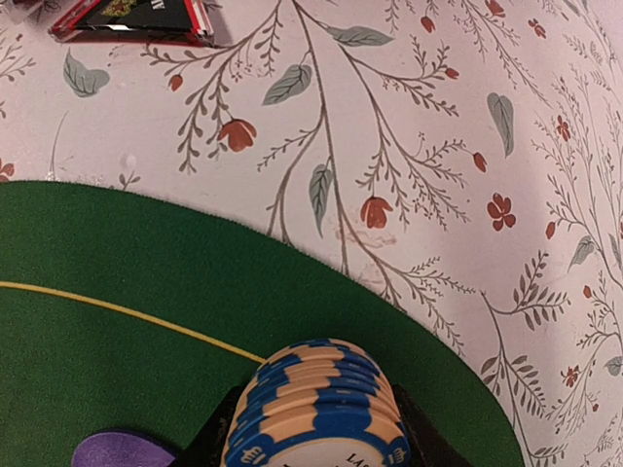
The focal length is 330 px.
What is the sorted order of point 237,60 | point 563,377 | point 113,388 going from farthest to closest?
point 563,377, point 237,60, point 113,388

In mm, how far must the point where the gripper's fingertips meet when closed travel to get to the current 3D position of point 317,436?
46

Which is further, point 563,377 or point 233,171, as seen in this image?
point 563,377

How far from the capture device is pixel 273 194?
105 millimetres

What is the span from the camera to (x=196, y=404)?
3.57 inches

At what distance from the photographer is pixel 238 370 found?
0.095m

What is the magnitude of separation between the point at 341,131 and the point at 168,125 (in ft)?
0.193

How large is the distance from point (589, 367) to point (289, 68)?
22.2 centimetres

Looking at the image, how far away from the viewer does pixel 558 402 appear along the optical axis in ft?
0.421

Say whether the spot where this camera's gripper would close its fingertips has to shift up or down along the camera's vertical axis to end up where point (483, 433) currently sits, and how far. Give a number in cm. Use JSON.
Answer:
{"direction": "down", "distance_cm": 3.6}

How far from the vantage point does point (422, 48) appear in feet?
0.411

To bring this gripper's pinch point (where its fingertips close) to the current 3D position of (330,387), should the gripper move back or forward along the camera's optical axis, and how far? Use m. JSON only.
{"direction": "back", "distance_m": 0.036}

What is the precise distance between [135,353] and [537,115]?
0.674ft

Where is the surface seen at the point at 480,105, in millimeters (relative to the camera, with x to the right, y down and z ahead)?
(75, -57, 129)

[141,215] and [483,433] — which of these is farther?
[483,433]

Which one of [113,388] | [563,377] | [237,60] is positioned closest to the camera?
[113,388]

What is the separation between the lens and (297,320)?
0.101 m

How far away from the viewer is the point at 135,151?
9.5 cm

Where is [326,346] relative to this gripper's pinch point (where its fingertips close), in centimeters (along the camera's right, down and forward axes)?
(0.2, -2.5, -1.7)

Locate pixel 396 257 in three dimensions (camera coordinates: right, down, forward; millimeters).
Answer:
(29, 9, 112)

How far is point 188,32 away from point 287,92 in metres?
0.044

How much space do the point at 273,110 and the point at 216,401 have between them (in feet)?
0.319

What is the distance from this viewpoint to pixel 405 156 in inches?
4.60

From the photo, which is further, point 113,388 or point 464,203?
point 464,203

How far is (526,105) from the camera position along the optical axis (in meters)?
0.138

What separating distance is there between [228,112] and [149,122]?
27 mm

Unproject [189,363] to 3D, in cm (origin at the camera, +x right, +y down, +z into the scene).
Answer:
(-3.8, 4.0, 9.2)
